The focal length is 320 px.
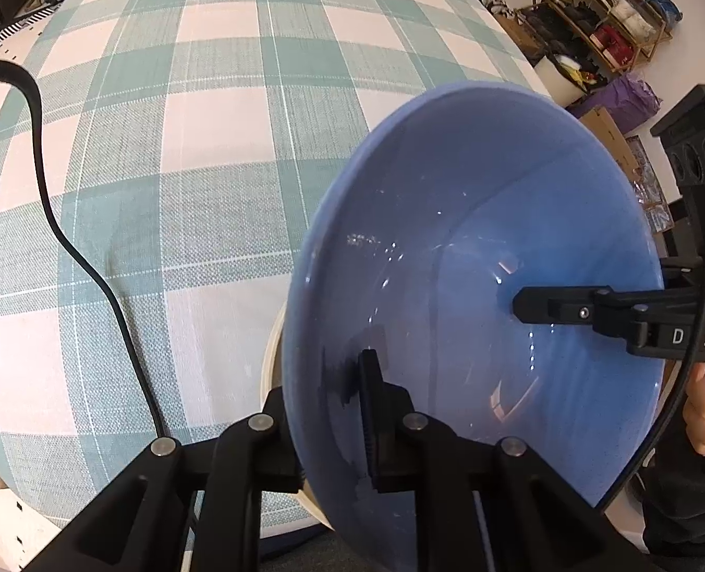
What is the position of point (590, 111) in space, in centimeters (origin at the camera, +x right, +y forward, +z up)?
(117.9, 105.8, 83.6)

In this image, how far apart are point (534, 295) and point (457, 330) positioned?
0.053 metres

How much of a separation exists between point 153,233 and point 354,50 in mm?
294

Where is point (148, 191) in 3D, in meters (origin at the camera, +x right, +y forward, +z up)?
(-0.151, 0.195, 0.070)

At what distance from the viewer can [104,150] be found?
7.31 inches

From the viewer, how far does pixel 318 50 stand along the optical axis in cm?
27.9

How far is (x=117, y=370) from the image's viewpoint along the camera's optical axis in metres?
0.166

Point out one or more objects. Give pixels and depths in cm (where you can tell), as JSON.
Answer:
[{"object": "cream bowl", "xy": [274, 351]}, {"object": "blue bowl", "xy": [478, 289], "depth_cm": 16.8}, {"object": "black cable", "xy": [86, 262]}, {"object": "green-and-white checked counter", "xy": [190, 158], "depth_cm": 21.0}]

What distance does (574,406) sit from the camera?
6.33 inches

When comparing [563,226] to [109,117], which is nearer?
[563,226]

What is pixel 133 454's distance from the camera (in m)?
0.156

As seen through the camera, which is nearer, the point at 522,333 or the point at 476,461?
the point at 476,461

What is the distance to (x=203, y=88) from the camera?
0.226m

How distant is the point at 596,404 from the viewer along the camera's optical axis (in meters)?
0.152

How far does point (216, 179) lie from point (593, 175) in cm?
24.5

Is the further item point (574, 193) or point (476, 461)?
point (574, 193)

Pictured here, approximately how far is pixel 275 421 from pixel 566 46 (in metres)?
2.362

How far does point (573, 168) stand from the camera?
12.4 centimetres
